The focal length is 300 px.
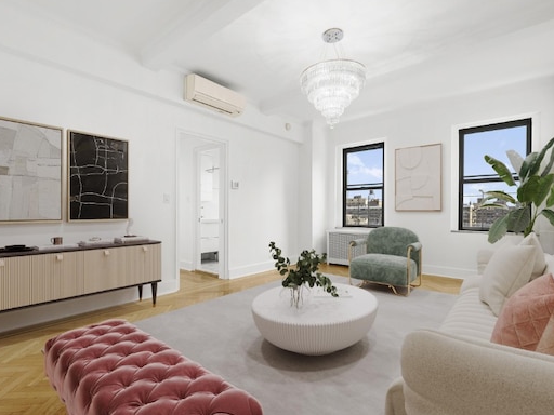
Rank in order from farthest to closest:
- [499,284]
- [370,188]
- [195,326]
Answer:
[370,188]
[195,326]
[499,284]

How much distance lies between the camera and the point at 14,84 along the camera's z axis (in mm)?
2805

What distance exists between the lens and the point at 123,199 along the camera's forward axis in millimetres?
3538

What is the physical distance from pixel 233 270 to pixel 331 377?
3211 millimetres

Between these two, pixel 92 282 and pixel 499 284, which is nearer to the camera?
pixel 499 284

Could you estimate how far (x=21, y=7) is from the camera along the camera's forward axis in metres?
2.72

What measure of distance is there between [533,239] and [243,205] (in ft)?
12.7

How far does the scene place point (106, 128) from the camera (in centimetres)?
346

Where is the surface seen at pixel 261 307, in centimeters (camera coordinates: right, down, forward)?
(-13, 81, 241)

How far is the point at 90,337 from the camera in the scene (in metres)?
1.58

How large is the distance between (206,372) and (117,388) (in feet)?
1.17

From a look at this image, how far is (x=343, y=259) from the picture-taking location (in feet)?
19.6

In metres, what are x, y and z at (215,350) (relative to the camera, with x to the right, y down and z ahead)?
(-0.50, 1.15, 2.38)

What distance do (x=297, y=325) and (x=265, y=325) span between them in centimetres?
26

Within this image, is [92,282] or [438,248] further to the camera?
[438,248]

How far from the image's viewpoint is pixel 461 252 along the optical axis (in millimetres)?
4931

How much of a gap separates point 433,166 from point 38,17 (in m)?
5.53

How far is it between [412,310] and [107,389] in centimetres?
312

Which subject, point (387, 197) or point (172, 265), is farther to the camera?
point (387, 197)

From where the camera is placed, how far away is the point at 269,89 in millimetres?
4717

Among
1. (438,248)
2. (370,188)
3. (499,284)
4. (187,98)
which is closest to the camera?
(499,284)

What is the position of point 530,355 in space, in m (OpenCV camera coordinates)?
(0.50, 0.30, 0.62)

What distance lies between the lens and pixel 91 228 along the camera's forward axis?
3311mm
